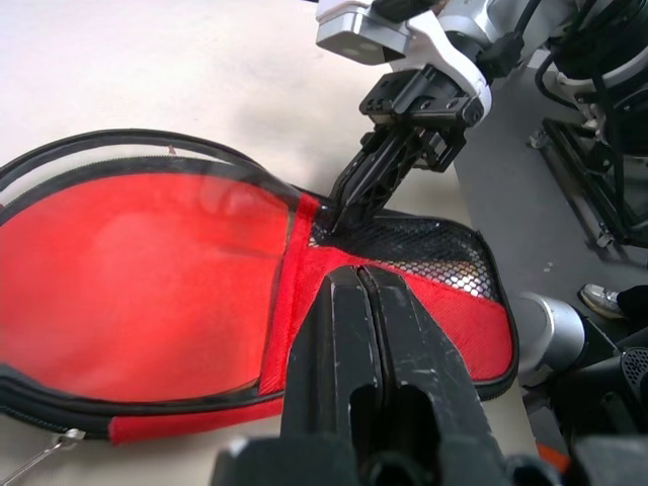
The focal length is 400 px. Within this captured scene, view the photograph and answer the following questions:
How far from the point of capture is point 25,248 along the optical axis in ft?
0.630

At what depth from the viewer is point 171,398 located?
0.162 metres

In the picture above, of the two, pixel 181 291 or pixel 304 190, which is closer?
pixel 181 291

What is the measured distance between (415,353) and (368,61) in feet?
0.685

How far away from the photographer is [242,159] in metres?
0.254

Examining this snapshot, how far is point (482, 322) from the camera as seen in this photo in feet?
0.755

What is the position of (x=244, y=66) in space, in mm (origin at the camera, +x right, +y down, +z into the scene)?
(-81, -183, 405)

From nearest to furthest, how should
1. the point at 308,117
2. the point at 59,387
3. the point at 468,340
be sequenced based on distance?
the point at 59,387 < the point at 468,340 < the point at 308,117

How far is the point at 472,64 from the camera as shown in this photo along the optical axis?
0.697 feet

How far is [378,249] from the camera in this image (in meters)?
0.242

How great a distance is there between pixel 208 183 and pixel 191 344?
0.101 m

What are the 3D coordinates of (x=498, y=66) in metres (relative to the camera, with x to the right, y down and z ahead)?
(0.097, -0.099, 0.218)

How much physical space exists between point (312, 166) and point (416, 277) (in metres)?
0.130

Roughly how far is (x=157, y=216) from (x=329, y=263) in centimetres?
10.0

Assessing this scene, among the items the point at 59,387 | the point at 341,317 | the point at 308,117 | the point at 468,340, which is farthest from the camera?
the point at 308,117

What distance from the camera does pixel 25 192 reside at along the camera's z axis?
201 millimetres

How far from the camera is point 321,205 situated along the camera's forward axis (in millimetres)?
243

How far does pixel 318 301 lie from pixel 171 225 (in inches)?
6.56

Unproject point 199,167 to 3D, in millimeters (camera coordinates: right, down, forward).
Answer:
(-76, -47, 243)

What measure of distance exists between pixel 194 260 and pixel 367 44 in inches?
5.75

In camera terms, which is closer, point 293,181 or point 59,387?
point 59,387

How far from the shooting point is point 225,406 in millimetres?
167
